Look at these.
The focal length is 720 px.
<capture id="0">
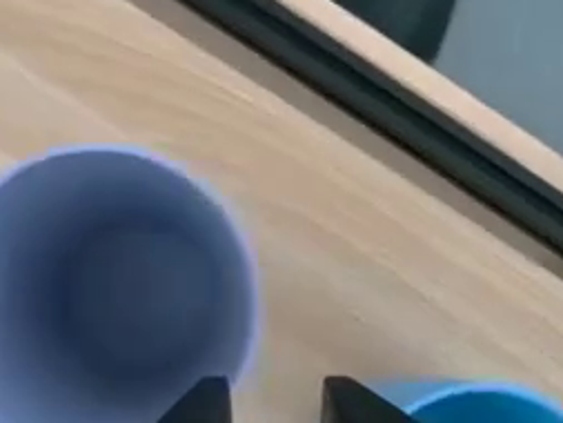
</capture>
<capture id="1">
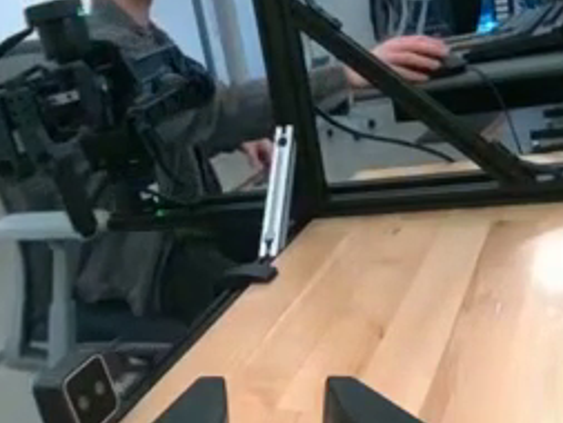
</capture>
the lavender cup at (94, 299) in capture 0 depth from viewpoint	11.1 inches.
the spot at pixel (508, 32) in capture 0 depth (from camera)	52.6 inches.
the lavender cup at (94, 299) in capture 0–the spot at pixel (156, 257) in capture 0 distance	1.2 inches.
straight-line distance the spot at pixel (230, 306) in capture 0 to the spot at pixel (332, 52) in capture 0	5.1 inches.
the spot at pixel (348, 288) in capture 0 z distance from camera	11.9 inches.
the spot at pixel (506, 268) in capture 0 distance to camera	12.3 inches.
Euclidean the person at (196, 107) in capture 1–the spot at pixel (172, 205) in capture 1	4.8 inches.
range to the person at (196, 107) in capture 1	35.0 inches.
